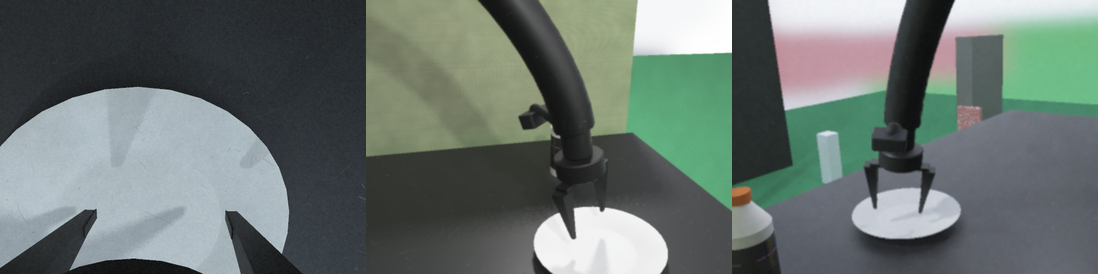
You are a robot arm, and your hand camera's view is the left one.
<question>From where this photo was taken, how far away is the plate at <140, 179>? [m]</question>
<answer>0.187 meters.</answer>
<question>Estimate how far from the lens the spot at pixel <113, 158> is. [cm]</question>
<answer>18.0 centimeters.</answer>
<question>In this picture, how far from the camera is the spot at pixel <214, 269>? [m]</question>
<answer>0.214 meters.</answer>
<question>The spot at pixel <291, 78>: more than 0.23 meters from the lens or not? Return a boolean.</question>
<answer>False</answer>
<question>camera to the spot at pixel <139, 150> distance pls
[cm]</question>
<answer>18.0 centimeters.</answer>
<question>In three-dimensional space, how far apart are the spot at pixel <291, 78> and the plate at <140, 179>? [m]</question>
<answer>0.114 meters.</answer>
